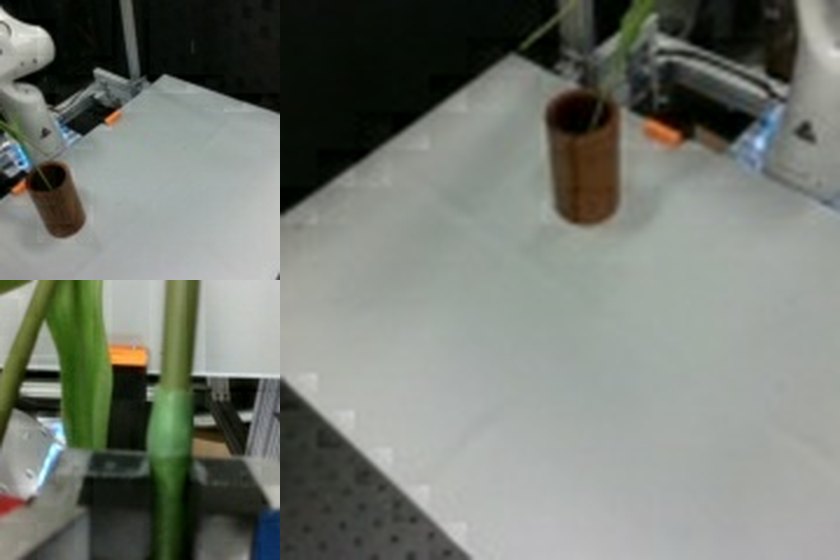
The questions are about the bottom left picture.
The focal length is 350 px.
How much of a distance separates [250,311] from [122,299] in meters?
0.12

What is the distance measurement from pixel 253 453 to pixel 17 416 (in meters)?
0.35

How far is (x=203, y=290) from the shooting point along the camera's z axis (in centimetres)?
31.2

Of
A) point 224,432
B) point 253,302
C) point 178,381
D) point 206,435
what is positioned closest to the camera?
point 178,381

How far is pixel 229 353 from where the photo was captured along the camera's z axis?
336 mm

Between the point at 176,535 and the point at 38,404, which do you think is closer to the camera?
the point at 176,535

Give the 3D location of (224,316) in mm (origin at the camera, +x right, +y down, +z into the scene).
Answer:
(67, -104, 322)

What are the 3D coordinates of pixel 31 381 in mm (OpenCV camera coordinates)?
(-425, -176, 1264)

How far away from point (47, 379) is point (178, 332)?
51.17 inches

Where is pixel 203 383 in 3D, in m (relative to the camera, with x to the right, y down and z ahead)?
(0.190, -0.170, 1.268)

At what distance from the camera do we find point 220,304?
318 mm

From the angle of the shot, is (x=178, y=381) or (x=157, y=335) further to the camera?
(x=157, y=335)

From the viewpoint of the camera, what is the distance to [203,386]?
48.91 inches

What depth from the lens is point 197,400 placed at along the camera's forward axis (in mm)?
1230

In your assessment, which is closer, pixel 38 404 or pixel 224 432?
pixel 224 432

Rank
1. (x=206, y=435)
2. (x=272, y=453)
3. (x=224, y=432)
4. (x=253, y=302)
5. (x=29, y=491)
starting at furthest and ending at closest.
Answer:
1. (x=206, y=435)
2. (x=224, y=432)
3. (x=272, y=453)
4. (x=29, y=491)
5. (x=253, y=302)

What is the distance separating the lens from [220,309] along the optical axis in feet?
1.05

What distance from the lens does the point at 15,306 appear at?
1.027ft

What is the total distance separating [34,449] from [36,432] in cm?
2.9

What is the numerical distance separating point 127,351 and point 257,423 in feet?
0.92

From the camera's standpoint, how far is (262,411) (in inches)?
19.88

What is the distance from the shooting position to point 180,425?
0.07 meters
